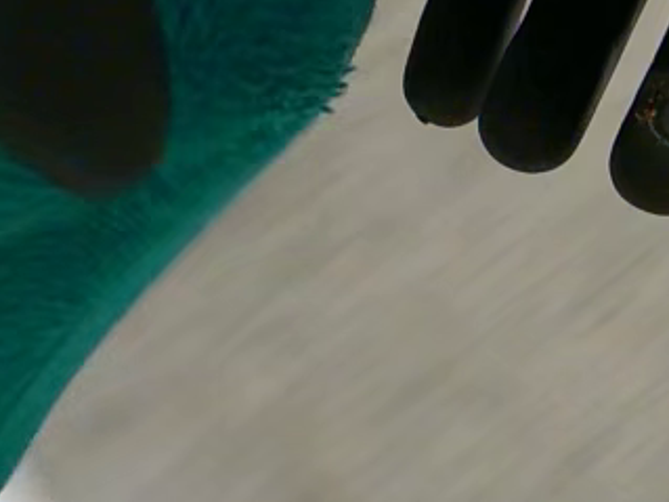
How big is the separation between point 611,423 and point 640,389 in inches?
1.10

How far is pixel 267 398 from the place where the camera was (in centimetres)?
54.7

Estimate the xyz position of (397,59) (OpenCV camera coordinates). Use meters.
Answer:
(0.044, -0.131, 0.559)

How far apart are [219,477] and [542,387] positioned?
0.699ft

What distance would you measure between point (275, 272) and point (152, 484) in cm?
15.6

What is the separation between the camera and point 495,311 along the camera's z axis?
20.82 inches

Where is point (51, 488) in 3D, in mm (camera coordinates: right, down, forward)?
(-181, 152, 563)

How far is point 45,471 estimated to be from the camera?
56.4cm

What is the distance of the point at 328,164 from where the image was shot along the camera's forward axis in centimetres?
55.8

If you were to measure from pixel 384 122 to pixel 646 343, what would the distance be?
0.223m

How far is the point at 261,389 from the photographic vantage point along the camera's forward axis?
54.8cm

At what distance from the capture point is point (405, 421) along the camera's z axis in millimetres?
530

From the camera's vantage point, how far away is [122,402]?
56.2 centimetres

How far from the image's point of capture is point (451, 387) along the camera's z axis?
0.528 m

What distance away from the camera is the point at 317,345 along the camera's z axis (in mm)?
545

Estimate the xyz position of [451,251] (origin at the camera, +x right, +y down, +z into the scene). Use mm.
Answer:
(77, 0, 538)

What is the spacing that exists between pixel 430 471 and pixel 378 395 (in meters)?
0.057
